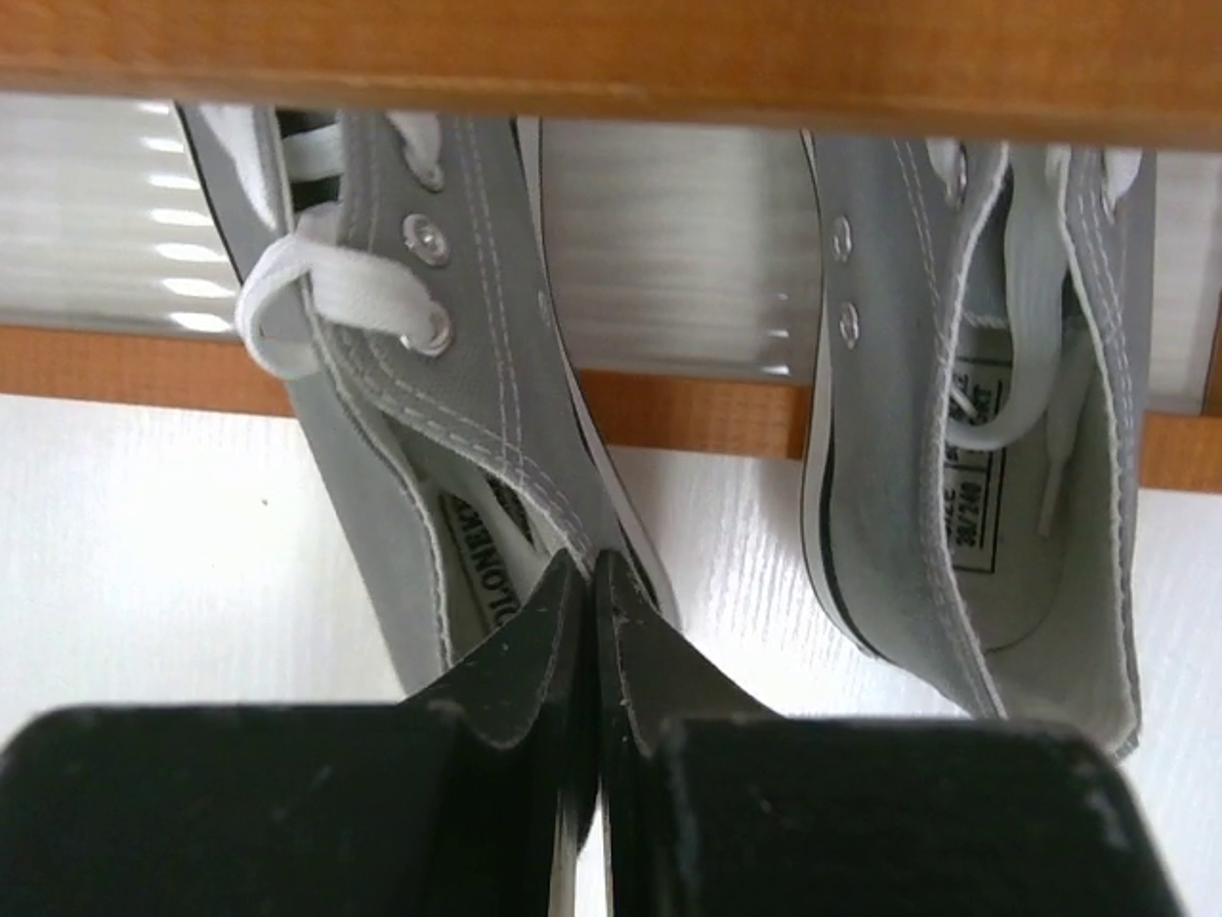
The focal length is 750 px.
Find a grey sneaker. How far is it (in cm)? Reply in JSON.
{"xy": [969, 505], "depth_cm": 16.7}
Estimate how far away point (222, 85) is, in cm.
6.7
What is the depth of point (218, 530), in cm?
23.4
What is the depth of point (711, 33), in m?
0.062
